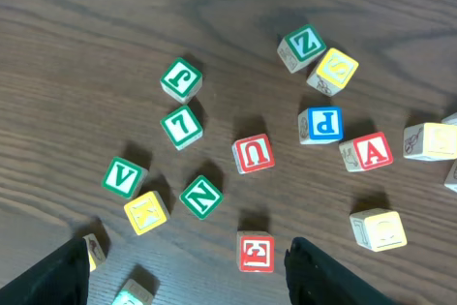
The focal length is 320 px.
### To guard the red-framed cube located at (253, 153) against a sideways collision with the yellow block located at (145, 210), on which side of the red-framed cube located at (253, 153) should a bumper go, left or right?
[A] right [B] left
B

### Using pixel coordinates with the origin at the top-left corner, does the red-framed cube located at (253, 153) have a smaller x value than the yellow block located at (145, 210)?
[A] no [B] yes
A

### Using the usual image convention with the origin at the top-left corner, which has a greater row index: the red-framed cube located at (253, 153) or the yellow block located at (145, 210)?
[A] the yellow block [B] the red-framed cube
A

